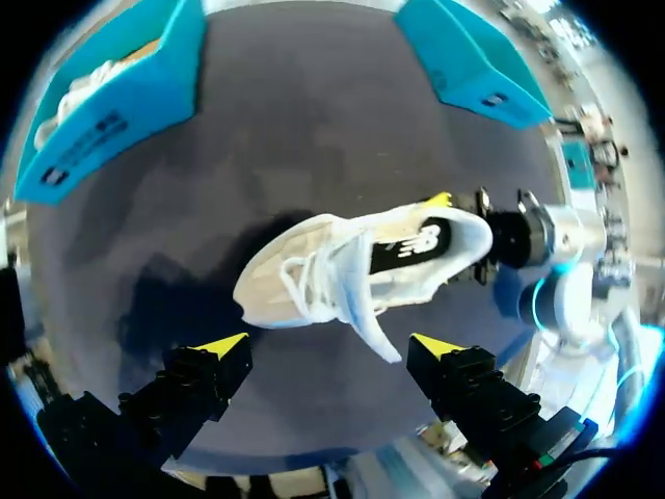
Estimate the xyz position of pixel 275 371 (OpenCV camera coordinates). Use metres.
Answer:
(-0.075, 0.160, 0.265)

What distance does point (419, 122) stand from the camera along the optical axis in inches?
11.52

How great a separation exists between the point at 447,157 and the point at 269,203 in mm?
295

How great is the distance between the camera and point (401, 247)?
0.254 m

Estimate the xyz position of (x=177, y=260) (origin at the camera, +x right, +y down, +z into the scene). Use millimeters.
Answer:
(-193, 7, 228)

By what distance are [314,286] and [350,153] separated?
0.189 m

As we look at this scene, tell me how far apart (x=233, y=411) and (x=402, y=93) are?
584 mm

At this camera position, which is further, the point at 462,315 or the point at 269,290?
the point at 462,315

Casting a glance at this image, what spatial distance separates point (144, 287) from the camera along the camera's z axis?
21.6cm

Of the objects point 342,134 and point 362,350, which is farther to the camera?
point 362,350

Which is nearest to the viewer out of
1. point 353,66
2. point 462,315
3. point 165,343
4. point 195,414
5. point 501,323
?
point 195,414

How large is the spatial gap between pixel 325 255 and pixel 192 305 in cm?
19.0

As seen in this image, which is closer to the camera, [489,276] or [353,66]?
[489,276]

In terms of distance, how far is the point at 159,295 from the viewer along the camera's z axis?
0.223 metres

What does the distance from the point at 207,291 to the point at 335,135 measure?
0.261 m

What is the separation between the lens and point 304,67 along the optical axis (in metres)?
0.244

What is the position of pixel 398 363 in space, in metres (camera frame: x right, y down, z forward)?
(0.108, 0.172, 0.308)

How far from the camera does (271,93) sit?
9.38 inches

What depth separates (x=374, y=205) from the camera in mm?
282

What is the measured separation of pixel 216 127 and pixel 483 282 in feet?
1.350

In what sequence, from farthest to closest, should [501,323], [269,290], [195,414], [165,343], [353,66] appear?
[501,323] > [353,66] > [165,343] > [269,290] > [195,414]

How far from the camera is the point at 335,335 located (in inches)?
11.05

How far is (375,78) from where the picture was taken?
0.271 metres
